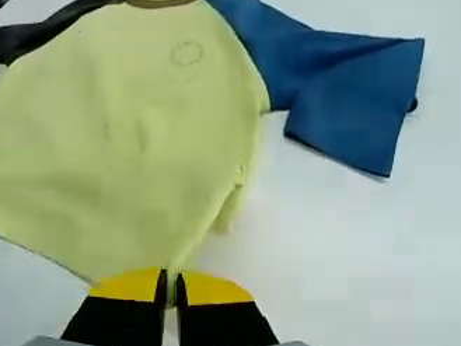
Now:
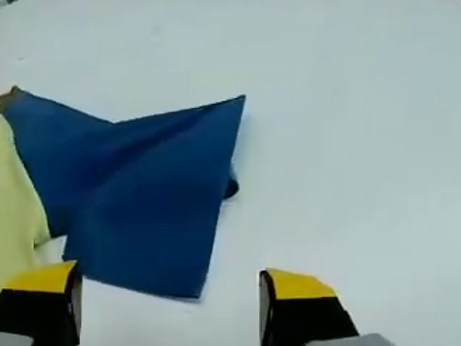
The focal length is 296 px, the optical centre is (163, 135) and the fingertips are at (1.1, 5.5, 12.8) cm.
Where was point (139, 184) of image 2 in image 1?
[351, 82]
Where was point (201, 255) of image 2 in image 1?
[391, 147]
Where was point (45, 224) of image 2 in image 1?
[267, 98]
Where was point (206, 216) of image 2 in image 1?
[396, 121]
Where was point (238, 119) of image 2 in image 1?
[421, 57]
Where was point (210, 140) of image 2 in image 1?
[400, 66]
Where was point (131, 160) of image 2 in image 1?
[342, 62]
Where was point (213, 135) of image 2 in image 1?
[402, 63]
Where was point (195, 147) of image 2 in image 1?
[392, 67]
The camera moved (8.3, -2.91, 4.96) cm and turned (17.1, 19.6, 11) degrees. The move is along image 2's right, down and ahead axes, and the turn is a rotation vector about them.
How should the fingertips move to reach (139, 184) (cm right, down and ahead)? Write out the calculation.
In image 1: (351, 82)
Lens distortion: too large to triangulate
Depth ≈ 18.7 cm
Right of the camera = (x - centre x) * depth / focal length = (139 - 163) * 18.7 / 296 = -1.5 cm
Down from the camera = (y - centre y) * depth / focal length = (184 - 135) * 18.7 / 296 = 3.1 cm
Offset = (right, down, depth) - fingertips = (-1.5, 3.1, 18.7) - (1.1, 5.5, 12.8) = (-2.6, -2.4, 5.9) cm
Would the fingertips close on that exact spot? no
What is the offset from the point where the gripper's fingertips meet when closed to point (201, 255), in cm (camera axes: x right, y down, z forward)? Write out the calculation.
In image 1: (391, 147)
Lens distortion: too large to triangulate
Depth ≈ 15.7 cm
Right of the camera ≈ 2.2 cm
Down from the camera ≈ 6.8 cm
Offset = (right, down, depth) - fingertips = (2.2, 6.8, 15.7) - (1.1, 5.5, 12.8) = (1.1, 1.3, 2.9) cm
Would the fingertips close on that exact spot? no
